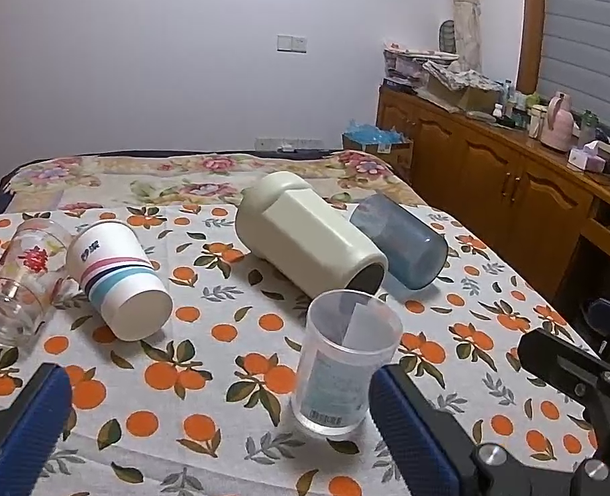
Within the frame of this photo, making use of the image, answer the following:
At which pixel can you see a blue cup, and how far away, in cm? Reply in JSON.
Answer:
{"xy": [400, 240], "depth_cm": 40.8}

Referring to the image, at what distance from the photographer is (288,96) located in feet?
7.485

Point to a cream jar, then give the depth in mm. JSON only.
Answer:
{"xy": [310, 240], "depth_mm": 346}

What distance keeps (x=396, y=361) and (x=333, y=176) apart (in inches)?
48.25

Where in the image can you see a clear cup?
(343, 364)

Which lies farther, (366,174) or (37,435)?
(366,174)

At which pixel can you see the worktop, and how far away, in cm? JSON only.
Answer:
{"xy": [159, 482], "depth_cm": 19.7}

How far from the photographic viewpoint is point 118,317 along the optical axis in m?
0.266

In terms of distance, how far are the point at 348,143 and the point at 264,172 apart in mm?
918

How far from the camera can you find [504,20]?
1840 mm

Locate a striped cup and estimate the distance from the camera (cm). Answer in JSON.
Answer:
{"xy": [119, 277], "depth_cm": 27.5}

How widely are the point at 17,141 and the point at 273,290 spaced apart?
2.183 meters

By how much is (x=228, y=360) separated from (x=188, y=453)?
0.088 m

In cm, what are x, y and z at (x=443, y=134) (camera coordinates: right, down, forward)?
(71.1, -55.6, 193.0)

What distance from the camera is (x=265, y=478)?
21.6 cm

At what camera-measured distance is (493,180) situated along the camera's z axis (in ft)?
5.406

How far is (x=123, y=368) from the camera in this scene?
26.6 centimetres

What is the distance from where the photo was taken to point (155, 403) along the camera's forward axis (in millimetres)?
247

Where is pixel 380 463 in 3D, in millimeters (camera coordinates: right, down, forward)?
(54, 136, 237)

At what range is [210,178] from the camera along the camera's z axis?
1320mm

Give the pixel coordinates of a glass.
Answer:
[21,284]

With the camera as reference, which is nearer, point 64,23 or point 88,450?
point 88,450

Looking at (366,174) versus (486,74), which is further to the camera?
(486,74)
